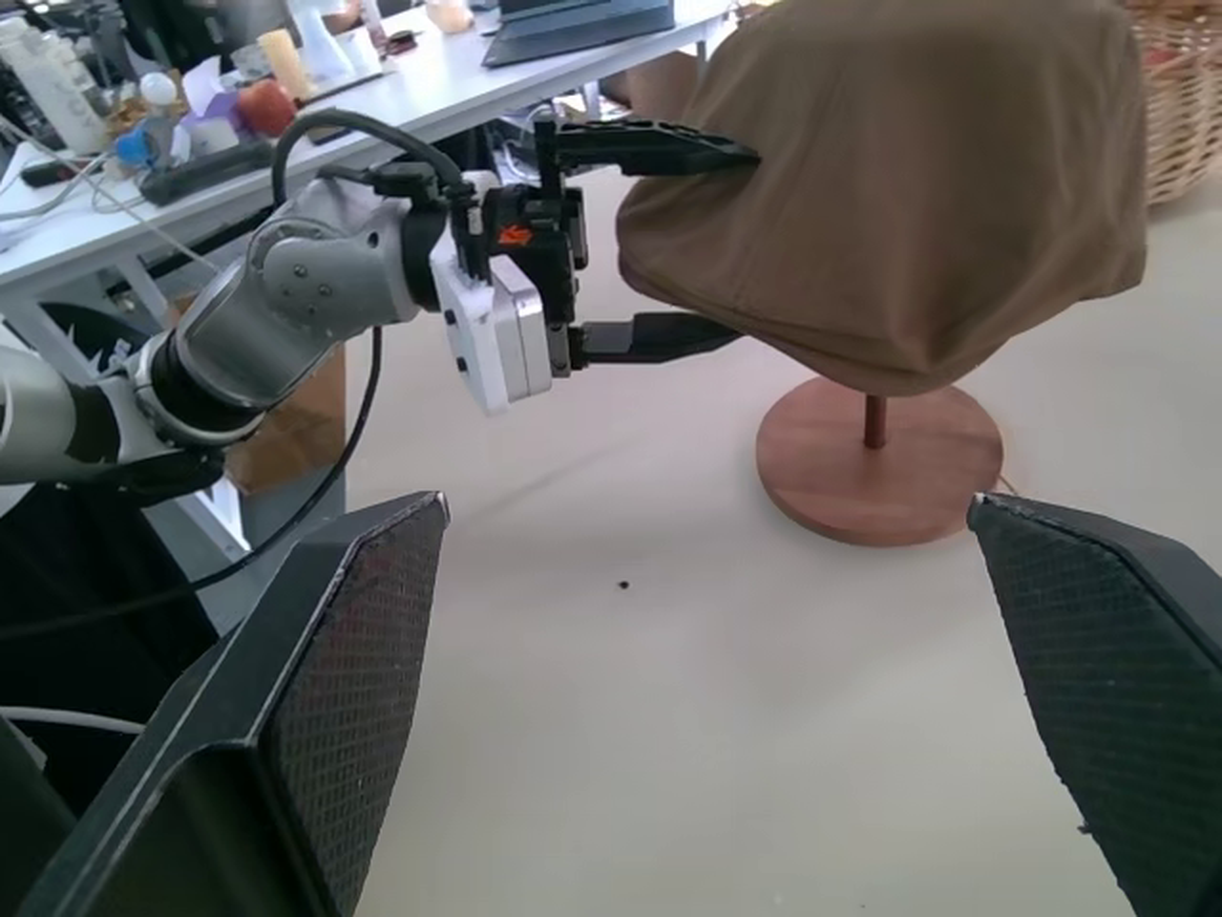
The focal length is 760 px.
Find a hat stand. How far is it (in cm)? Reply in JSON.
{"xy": [879, 465], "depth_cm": 43.9}
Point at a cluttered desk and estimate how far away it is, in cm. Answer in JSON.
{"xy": [230, 151], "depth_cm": 106.7}
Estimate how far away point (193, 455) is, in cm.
41.0
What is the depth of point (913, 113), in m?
0.278
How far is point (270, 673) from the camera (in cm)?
6.1
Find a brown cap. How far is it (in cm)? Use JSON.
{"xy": [915, 191], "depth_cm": 28.6}
